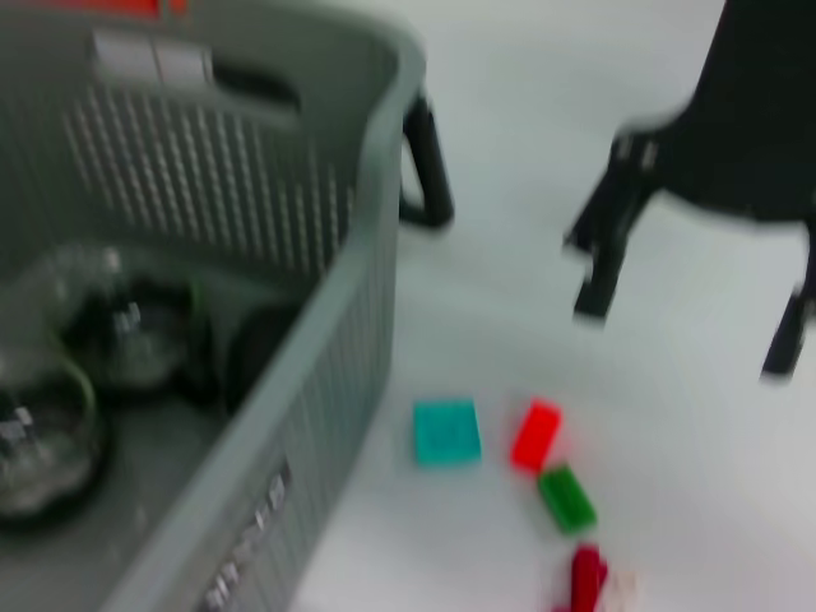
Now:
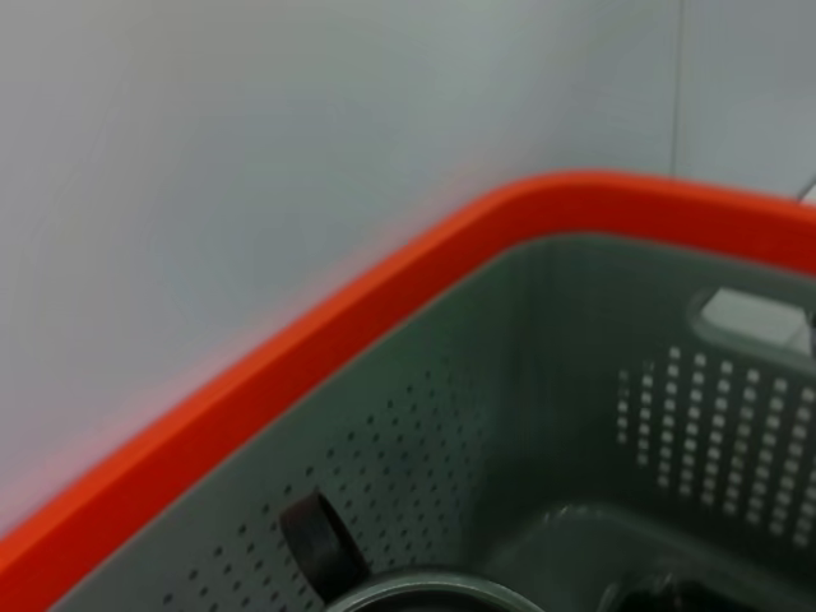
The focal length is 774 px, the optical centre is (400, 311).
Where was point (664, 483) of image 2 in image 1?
[129, 210]
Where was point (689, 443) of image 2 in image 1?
[129, 168]
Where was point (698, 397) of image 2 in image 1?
[119, 124]
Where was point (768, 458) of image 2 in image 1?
[181, 167]
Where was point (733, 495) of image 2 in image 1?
[174, 207]
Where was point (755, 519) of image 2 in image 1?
[195, 225]
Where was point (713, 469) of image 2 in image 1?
[153, 187]
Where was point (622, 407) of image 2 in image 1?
[74, 146]
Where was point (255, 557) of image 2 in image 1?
out of view
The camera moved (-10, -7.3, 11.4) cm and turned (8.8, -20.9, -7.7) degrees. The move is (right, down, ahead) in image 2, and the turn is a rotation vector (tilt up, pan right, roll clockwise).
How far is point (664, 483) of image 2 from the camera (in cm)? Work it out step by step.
In image 1: (129, 210)
Lens distortion: small
Corrected for the turn = (129, 210) rotated by (-8.8, 20.9, 7.7) degrees = (429, 318)
Disparity in x = 429 - 664 = -235 px
Pixels from centre = 429 - 400 = 29 px
Depth = (focal length * move right - pixels from centre * move ahead) / disparity = (774 * (-10) - 29 * 11.4) / (-235) = (-7740 - 330.6) / (-235) = -8070.6 / (-235) = 34.3 cm
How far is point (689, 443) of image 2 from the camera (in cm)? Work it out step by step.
In image 1: (129, 168)
Lens distortion: small
Corrected for the turn = (129, 168) rotated by (-8.8, 20.9, 7.7) degrees = (435, 280)
Disparity in x = 435 - 689 = -254 px
Pixels from centre = 435 - 400 = 35 px
Depth = (focal length * move right - pixels from centre * move ahead) / disparity = (774 * (-10) - 35 * 11.4) / (-254) = (-7740 - 399) / (-254) = -8139 / (-254) = 32.0 cm
